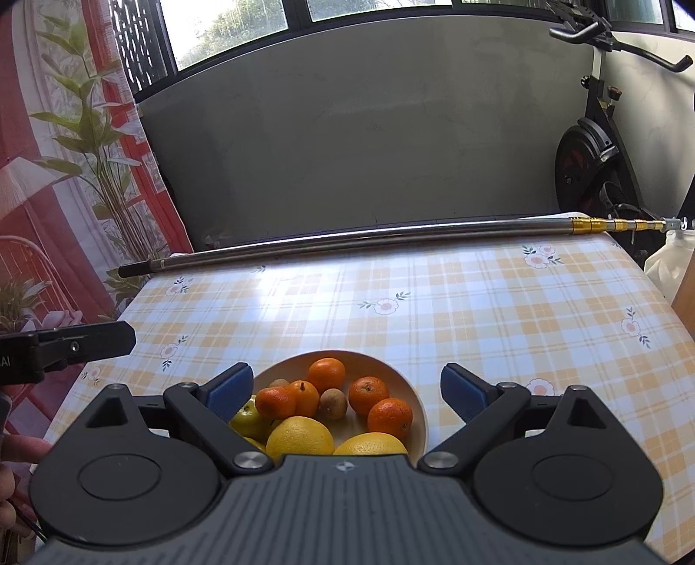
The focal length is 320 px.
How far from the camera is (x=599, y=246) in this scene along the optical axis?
0.404 metres

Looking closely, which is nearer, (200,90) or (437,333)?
(437,333)

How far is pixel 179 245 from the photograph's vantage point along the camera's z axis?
3.389 ft

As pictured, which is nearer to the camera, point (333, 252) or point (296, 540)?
point (296, 540)

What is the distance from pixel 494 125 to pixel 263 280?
4.078 ft

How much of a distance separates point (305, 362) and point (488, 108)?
1.345m

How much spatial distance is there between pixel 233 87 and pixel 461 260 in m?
1.355

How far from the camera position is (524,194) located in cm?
135.1

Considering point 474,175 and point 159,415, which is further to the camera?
point 474,175

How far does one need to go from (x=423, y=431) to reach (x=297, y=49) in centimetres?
144.0

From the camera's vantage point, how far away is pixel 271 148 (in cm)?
140.2

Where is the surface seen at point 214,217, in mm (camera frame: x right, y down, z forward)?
(-726, -383, 1670)

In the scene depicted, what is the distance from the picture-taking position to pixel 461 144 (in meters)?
1.275

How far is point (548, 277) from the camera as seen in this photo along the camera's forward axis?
15.08 inches

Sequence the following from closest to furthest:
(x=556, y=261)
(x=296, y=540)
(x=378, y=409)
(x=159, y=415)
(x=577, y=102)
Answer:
(x=296, y=540)
(x=159, y=415)
(x=378, y=409)
(x=556, y=261)
(x=577, y=102)

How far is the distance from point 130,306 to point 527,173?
62.63 inches

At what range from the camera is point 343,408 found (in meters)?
0.284

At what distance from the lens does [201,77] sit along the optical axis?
1193 mm

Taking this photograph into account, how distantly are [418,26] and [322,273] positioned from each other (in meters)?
1.187

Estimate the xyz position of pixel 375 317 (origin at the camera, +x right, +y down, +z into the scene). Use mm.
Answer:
(36, 38, 398)

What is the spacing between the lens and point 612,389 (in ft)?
0.764

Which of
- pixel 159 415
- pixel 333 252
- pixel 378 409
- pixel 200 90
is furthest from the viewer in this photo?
pixel 200 90

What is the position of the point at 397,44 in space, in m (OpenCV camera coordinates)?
(0.212, -0.992, 1.041)
